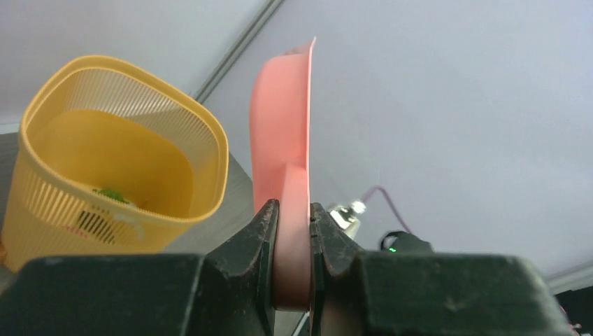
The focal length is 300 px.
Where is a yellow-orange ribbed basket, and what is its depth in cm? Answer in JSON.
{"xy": [116, 132], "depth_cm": 51.4}
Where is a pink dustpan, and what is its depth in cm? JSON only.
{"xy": [278, 115], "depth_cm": 15.7}
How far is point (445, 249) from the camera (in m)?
0.837
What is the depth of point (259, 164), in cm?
16.8
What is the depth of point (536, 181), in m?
0.707
